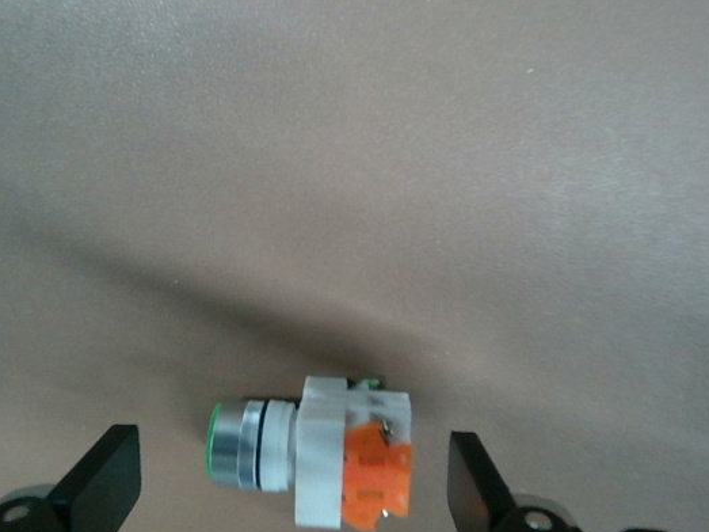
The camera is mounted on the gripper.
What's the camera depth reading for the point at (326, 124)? 15.8 cm
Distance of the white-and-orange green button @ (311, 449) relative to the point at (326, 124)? 9.7 cm
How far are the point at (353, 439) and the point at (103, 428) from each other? 9.6 cm
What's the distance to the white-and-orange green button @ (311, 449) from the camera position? 15.4 cm
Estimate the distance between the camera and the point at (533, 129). 15.8 cm
